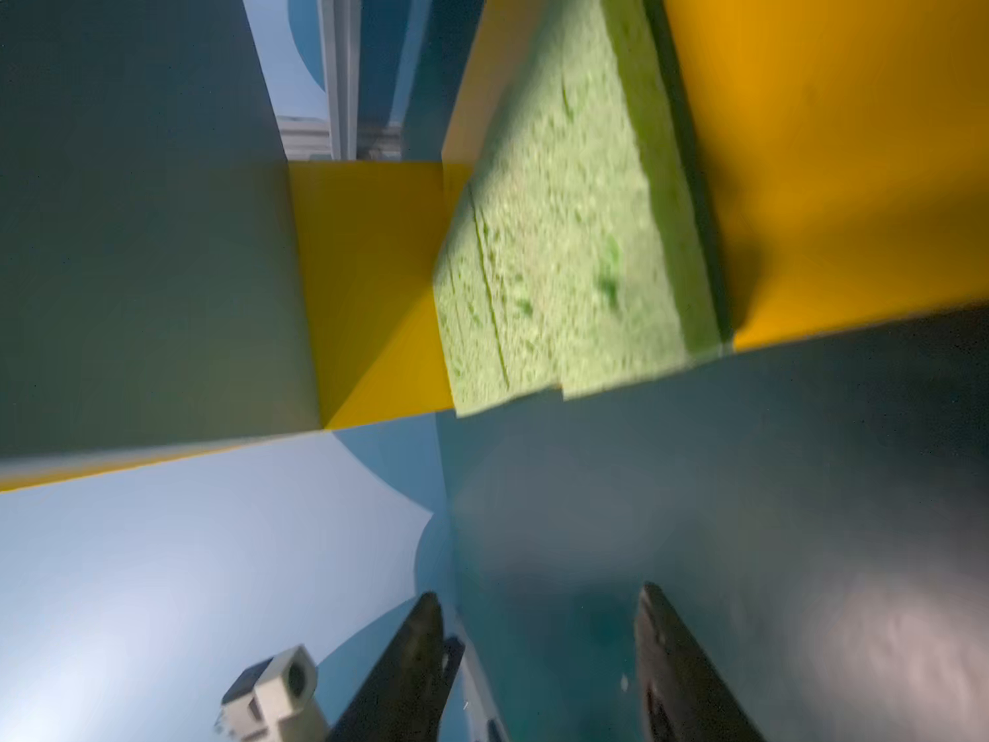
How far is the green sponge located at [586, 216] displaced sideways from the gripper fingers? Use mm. Roughly 19 mm to the right for the green sponge located at [586, 216].
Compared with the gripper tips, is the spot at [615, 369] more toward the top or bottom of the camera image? The spot at [615, 369] is nearer the top of the camera image than the gripper tips.
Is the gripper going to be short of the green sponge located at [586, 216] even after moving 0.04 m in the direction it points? Yes
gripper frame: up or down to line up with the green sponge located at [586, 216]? In the gripper's own frame, pointing straight at the green sponge located at [586, 216] requires the gripper to move up.
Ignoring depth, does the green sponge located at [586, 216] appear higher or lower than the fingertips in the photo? In the photo, the green sponge located at [586, 216] appears higher than the fingertips.
